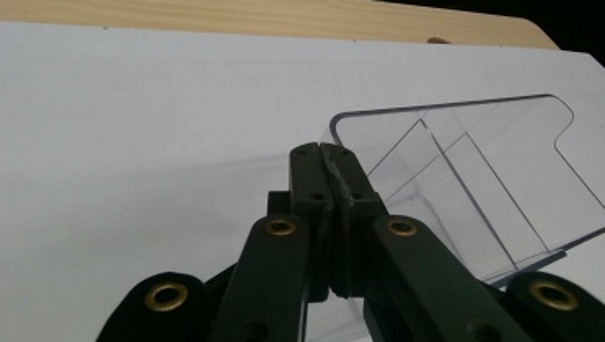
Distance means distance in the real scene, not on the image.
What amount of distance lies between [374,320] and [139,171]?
6.04 inches

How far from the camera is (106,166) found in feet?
0.597

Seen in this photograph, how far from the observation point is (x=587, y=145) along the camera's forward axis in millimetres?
356

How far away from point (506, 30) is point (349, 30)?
0.271m

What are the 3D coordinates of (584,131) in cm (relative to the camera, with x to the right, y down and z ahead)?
(29.2, -4.1, 37.0)

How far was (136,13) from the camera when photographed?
27.5 centimetres

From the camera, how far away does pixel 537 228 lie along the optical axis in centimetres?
26.7

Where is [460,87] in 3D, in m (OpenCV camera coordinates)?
(0.149, -0.079, 0.335)

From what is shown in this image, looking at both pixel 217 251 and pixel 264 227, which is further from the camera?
pixel 217 251

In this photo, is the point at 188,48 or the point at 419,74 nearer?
the point at 188,48

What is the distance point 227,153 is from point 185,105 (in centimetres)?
4.3

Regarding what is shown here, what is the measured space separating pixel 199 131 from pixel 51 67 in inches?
3.65

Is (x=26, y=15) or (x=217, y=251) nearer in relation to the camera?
(x=217, y=251)

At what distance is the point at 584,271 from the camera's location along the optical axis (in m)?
0.258

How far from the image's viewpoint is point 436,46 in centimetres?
36.1

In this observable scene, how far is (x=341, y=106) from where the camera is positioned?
0.267 m

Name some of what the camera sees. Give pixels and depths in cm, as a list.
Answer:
- box (472, 178): 26.9 cm

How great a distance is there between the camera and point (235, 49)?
262mm
